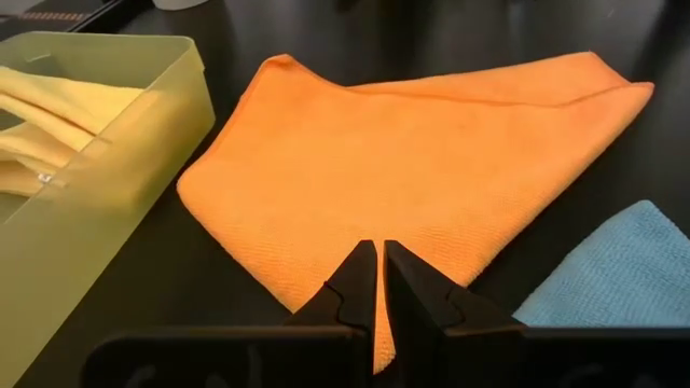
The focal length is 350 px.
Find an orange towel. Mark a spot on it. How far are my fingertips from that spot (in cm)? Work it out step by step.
Where the fingertips would meet: at (380, 258), depth ≈ 11.0 cm
Orange towel: at (427, 162), depth ≈ 23.8 cm
Ahead = object depth − fingertip depth = 23.8 − 11.0 = 12.8 cm
Right of the fingertips ≈ 4.4 cm
Down from the fingertips ≈ -4.3 cm
Distance = √(ahead² + right² + down²) = √(12.8² + 4.4² + (-4.3)²) = 14.2 cm
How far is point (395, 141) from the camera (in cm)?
25.5
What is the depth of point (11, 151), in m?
0.24
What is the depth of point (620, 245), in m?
0.16
